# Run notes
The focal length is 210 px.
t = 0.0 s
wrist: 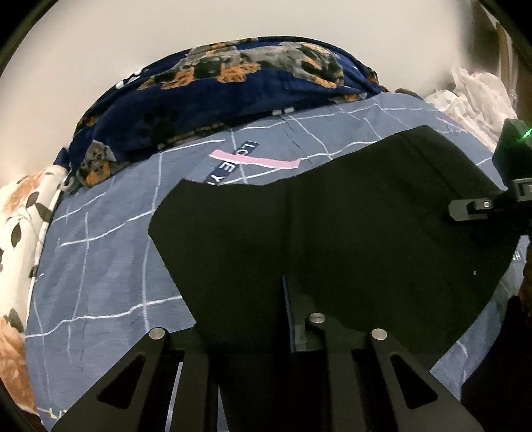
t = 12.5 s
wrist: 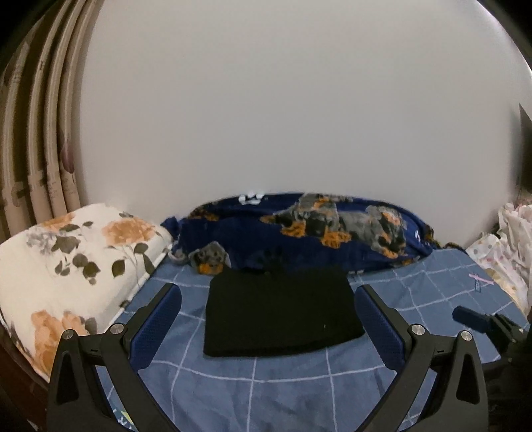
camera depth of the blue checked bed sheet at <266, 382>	24.9 centimetres
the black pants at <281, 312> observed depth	39.0 centimetres
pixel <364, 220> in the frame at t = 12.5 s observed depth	52.9 centimetres
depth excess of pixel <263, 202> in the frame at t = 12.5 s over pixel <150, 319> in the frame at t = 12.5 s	52.7 centimetres
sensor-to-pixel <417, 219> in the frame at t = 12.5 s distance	61.8 centimetres
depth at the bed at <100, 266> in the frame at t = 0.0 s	18.3 centimetres
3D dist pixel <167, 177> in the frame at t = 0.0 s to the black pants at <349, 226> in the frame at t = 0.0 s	25.0 centimetres
